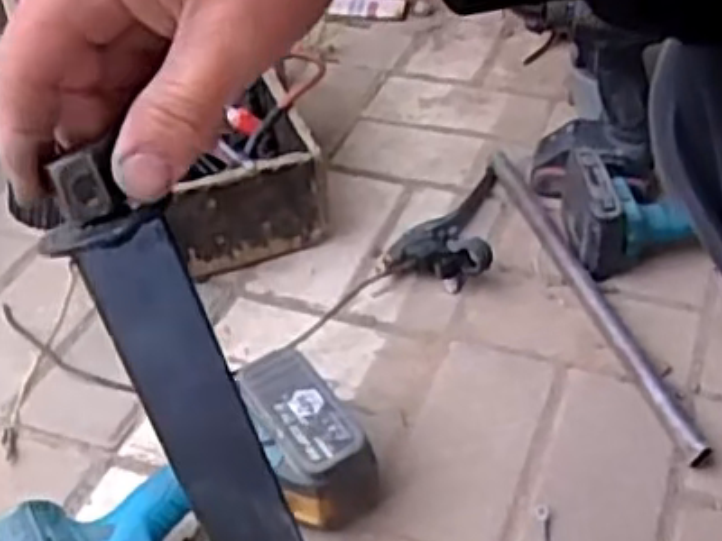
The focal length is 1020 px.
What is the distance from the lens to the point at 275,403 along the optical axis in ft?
2.212

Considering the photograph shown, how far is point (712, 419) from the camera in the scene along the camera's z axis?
74.8cm

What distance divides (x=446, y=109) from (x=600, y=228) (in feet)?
1.096

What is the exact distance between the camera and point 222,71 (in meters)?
0.284

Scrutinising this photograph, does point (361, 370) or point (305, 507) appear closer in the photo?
point (305, 507)

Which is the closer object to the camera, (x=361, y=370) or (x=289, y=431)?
(x=289, y=431)

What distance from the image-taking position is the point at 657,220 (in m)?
0.855

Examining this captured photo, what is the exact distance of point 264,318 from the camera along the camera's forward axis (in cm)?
85.7

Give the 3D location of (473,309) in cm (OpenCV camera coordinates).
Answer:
(9.5, 3.3, 85.7)

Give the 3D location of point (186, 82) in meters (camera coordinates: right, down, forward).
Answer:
(-0.048, -0.052, 0.285)

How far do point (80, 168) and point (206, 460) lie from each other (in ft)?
0.332

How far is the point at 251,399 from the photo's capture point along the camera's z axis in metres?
0.673

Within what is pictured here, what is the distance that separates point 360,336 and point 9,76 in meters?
0.569

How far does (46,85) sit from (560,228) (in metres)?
0.666

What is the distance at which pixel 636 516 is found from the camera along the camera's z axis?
2.239 feet

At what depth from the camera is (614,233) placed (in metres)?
0.838

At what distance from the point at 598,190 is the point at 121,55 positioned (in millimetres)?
591

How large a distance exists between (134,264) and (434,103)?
85.2 cm

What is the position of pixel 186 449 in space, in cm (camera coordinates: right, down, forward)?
(-5.5, 5.7, 32.7)

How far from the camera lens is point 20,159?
0.986 ft
